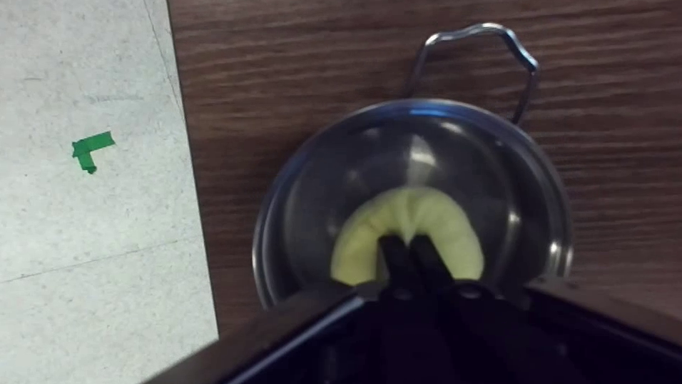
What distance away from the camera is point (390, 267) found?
0.138m

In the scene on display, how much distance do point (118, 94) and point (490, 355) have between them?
0.871 metres

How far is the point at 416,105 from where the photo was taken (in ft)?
0.537

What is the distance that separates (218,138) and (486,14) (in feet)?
0.315

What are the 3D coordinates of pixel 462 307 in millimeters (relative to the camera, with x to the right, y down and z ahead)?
(26, 25, 113)

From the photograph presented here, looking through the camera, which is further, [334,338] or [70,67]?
[70,67]

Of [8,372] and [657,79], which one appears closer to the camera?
[657,79]

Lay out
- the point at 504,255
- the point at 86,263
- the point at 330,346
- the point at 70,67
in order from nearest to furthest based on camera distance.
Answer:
1. the point at 330,346
2. the point at 504,255
3. the point at 70,67
4. the point at 86,263

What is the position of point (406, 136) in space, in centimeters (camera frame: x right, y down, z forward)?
(2.1, -1.8, 17.4)

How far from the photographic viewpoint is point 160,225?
912mm

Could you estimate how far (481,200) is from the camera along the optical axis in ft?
0.591

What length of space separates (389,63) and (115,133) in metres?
0.798

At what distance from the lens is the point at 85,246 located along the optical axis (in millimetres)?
923

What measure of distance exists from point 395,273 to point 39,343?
1062 millimetres

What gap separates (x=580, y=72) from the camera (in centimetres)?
17.5

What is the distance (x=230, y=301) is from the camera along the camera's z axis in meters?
0.196

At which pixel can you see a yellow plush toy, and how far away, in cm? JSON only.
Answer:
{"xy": [407, 208], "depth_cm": 16.5}

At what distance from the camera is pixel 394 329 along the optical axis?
102 mm
